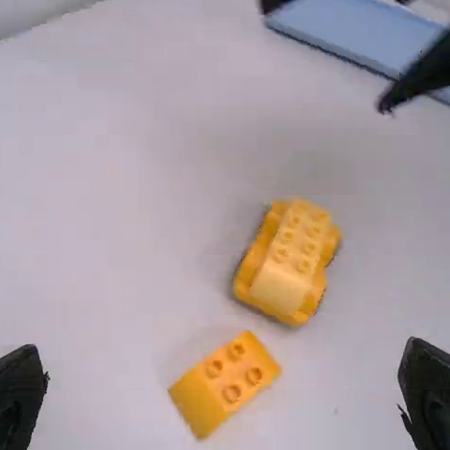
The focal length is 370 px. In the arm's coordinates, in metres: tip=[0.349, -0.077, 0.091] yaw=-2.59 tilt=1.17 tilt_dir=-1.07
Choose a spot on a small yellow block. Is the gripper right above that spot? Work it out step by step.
Small yellow block: pixel (225, 382)
Going straight down, the gripper lands: below the image
Offset right in the image ≈ 0.017 m
Offset up in the image ≈ 0.029 m
Image right, in the arm's axes = (cos(yaw), sin(yaw)) = (cos(-2.59), sin(-2.59)) = (-0.852, -0.524)
Image up, in the arm's axes = (-sin(yaw), cos(yaw)) = (0.524, -0.852)
Move = offset right × image right + offset up × image up = 0.017 × (-0.852, -0.524) + 0.029 × (0.524, -0.852) = (0.001, -0.034) m
Goal = tip + move = (0.349, -0.077) + (0.001, -0.034) = (0.350, -0.111) m
Length of the move = √(0.001² + (-0.034)²) = 0.034 m
Lined up (within 0.02 m)? 0.034 ≥ 0.02, so no
